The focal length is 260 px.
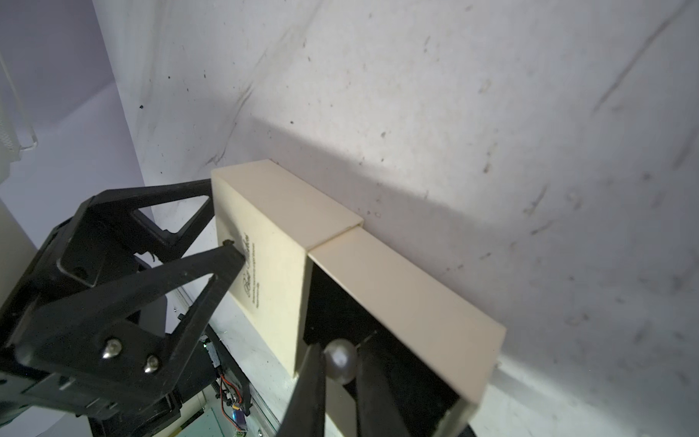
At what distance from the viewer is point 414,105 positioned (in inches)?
3.44

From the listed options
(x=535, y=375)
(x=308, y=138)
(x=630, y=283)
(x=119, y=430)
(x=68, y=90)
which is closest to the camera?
(x=630, y=283)

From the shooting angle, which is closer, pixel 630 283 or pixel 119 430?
pixel 630 283

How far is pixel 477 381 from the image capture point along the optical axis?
7.1cm

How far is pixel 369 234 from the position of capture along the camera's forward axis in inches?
4.49

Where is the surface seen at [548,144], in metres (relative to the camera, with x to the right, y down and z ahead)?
(0.051, -0.018, 0.069)

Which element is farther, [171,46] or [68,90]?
[68,90]

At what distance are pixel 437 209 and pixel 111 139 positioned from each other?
2.052 feet

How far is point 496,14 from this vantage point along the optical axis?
0.221 ft

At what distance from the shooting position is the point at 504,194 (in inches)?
3.11

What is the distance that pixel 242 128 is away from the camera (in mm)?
168

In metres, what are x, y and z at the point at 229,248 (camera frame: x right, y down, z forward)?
(-0.066, 0.015, 0.138)

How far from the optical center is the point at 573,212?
0.07m

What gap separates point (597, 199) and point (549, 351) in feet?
0.15

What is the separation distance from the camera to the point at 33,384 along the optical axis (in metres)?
0.10

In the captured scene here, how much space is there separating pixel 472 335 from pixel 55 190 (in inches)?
26.26

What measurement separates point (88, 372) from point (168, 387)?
0.04 m

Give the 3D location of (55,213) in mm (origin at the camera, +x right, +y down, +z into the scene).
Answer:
(-534, -8, 441)

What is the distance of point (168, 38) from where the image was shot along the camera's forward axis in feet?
0.69

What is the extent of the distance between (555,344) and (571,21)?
82 mm

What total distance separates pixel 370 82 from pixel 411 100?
1.8 cm

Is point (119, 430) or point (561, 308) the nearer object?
point (561, 308)

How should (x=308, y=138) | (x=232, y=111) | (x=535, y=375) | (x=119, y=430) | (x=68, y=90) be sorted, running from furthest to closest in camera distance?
(x=68, y=90), (x=119, y=430), (x=232, y=111), (x=308, y=138), (x=535, y=375)
